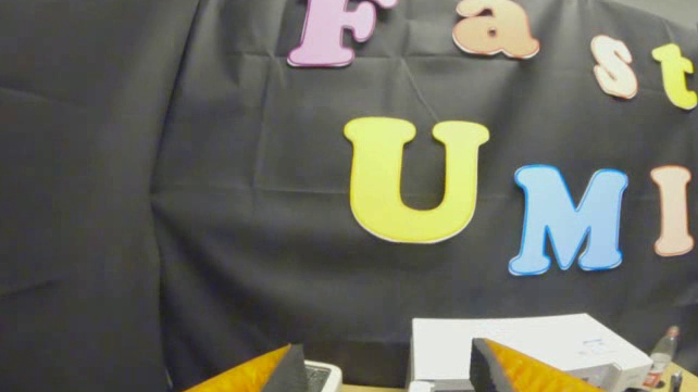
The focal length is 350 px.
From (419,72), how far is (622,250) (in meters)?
0.814

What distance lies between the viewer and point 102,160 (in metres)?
0.636

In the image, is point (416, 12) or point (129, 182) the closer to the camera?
point (129, 182)

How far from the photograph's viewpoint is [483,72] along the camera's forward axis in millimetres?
844

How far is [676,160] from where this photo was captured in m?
0.736

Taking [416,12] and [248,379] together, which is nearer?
[248,379]

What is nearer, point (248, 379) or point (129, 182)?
point (248, 379)

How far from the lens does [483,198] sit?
0.808 meters

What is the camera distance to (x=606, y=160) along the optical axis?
2.546ft

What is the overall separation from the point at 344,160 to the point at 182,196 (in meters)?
0.433

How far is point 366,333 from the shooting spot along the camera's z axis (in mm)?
773

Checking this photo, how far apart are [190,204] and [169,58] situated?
0.474 meters

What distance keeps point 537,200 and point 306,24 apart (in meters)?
0.860

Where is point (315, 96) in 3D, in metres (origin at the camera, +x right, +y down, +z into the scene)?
(-0.090, -0.293, 0.864)

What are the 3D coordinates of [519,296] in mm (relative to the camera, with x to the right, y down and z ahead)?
(423, 294, 768)

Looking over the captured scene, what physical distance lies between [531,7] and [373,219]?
91.7 centimetres

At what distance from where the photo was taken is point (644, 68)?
2.578 ft

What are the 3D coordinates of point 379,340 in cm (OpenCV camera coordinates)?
(6.8, 39.6, 77.0)

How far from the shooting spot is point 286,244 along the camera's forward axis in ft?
2.641

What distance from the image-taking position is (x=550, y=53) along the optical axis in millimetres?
820

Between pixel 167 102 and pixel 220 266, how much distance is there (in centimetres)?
52.8
